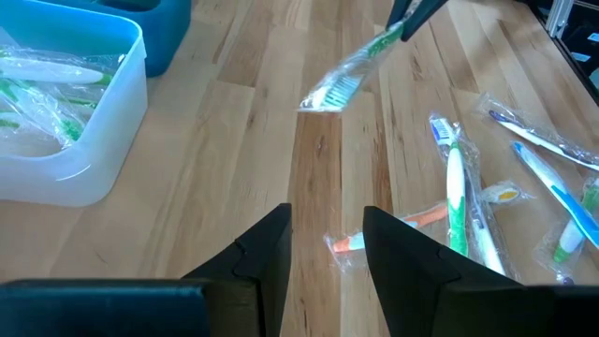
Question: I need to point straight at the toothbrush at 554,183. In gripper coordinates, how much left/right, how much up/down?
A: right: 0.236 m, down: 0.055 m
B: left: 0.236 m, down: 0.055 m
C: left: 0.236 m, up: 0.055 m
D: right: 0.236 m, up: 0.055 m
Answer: A

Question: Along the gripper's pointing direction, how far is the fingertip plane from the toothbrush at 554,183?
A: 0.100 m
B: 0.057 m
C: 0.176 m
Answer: C

